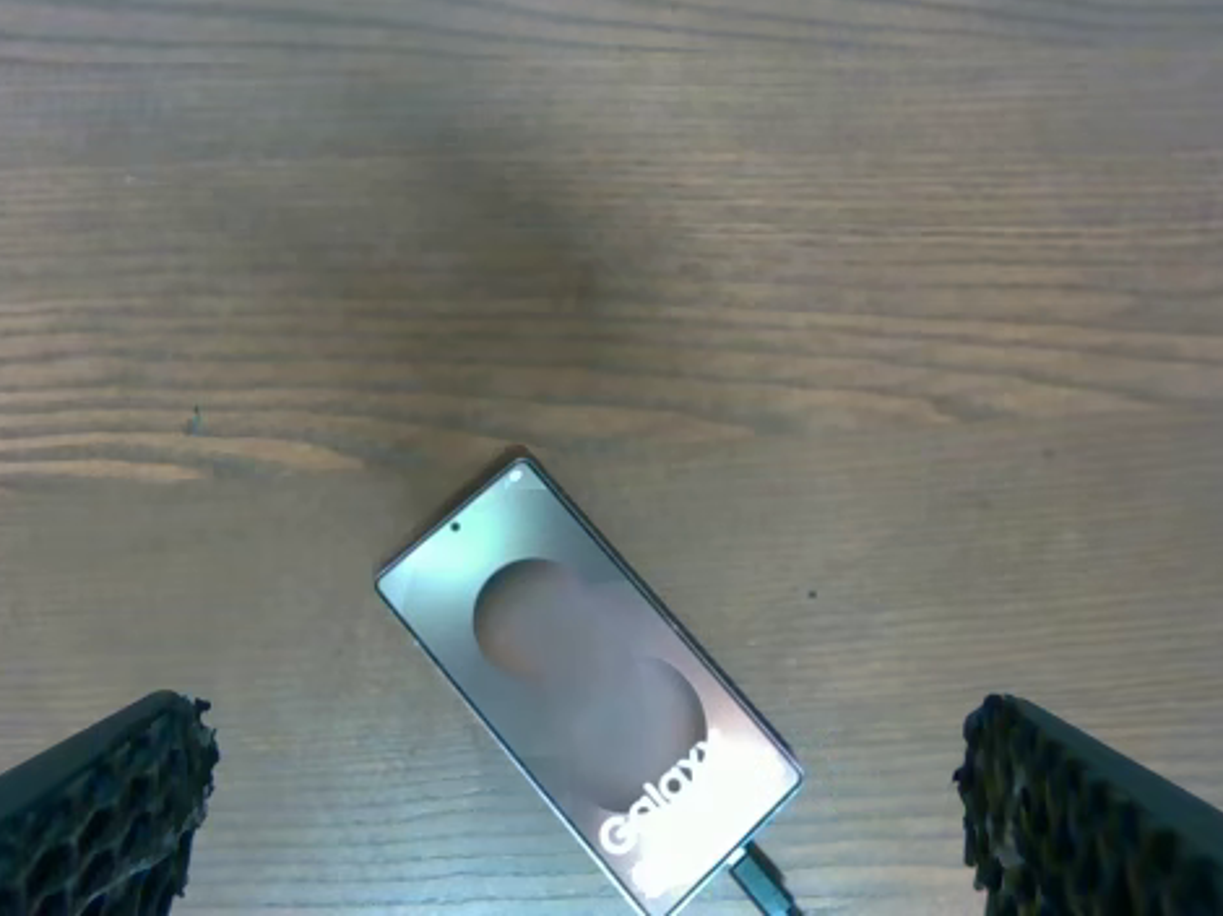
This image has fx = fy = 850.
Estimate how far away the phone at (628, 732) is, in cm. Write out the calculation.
True span ≈ 16.2 cm
Opposite edges: (439, 516), (732, 851)
Span in pixels = √((732 − 439)² + (851 − 516)²) = 445 px
Depth = focal length × true span ÷ span in pixels = 850 × 16.2 ÷ 445 = 30.9 cm
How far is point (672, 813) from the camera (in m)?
0.305
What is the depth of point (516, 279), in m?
0.362
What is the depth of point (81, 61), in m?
0.373
